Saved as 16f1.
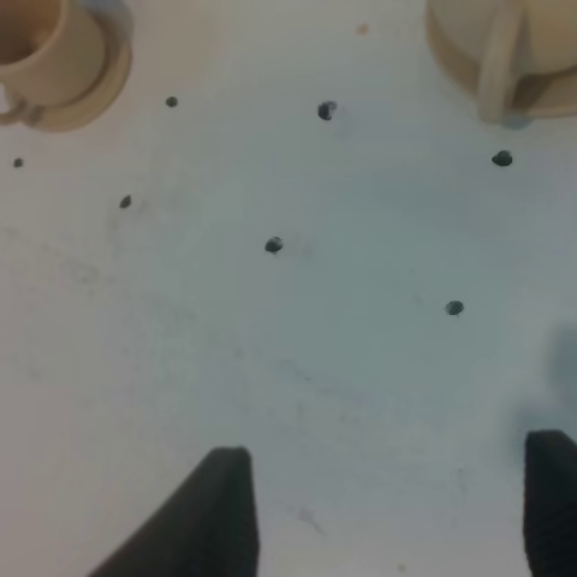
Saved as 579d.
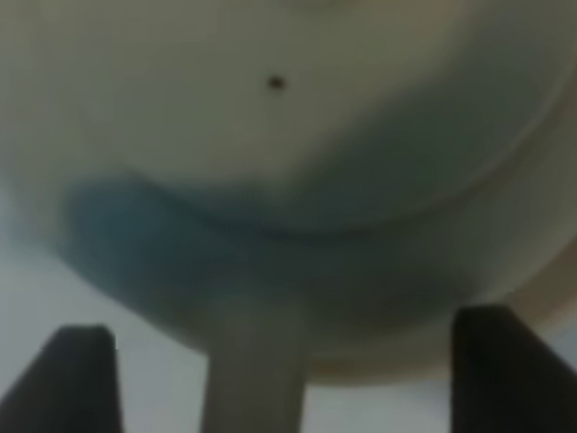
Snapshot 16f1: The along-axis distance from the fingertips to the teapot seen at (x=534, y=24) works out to 7.6in.
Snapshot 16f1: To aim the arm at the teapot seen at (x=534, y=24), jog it 2.8in right and 2.3in up.
